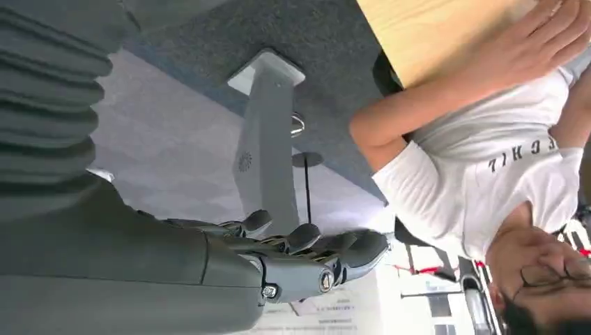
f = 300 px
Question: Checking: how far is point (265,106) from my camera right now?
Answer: 1372 millimetres

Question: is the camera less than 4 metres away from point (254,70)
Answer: Yep

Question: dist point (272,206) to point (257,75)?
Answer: 661 millimetres

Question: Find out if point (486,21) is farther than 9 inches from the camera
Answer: Yep

